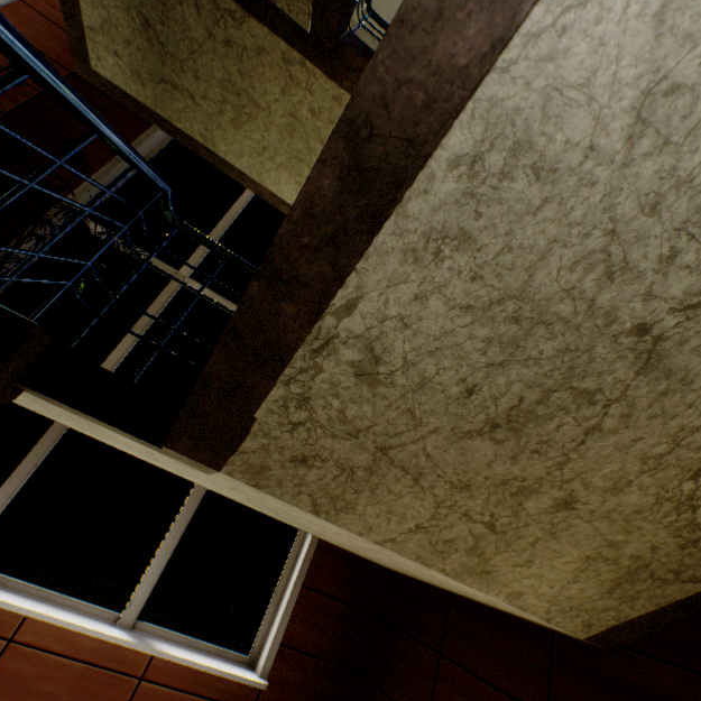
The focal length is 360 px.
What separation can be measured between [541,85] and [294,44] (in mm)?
3430

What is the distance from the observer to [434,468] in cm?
141

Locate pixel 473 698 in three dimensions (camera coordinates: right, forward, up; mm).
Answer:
(886, 2570, -2508)

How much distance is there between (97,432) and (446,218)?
250 centimetres

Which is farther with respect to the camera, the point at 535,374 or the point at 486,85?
the point at 535,374

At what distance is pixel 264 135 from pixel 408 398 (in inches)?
160

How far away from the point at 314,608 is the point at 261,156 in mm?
5057

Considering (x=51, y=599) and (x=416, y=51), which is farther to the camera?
(x=51, y=599)

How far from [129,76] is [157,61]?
54cm

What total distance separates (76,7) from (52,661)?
19.6 feet

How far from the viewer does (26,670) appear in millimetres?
2628

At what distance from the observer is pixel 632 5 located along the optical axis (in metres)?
0.72

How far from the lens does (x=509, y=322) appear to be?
1080 mm

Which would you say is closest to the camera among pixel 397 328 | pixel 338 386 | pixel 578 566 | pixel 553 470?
pixel 397 328

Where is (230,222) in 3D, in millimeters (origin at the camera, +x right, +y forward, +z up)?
(-1581, 4721, 1676)

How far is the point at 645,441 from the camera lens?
128cm

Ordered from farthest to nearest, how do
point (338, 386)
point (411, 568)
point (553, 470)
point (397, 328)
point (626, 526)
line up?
point (411, 568) > point (626, 526) > point (553, 470) > point (338, 386) > point (397, 328)

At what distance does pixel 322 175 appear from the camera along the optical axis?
0.91 metres

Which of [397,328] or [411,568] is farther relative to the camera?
[411,568]

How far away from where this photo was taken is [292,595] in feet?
11.5

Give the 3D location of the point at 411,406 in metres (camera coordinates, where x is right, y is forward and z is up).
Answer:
(0.21, 1.26, -0.20)

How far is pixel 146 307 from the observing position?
3982 millimetres

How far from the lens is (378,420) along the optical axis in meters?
1.30
